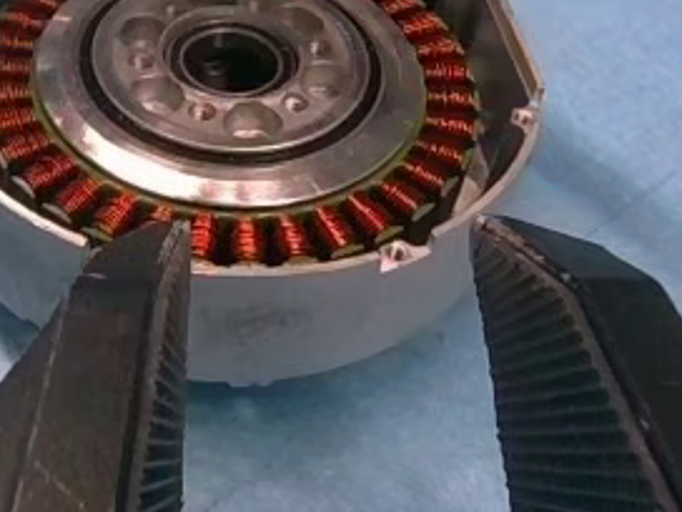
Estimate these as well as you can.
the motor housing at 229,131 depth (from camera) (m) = 0.141
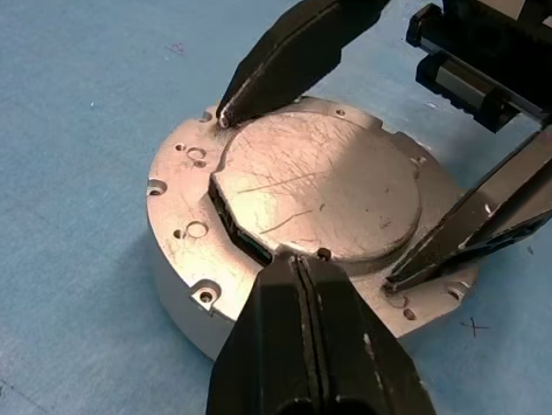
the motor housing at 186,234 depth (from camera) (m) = 0.109
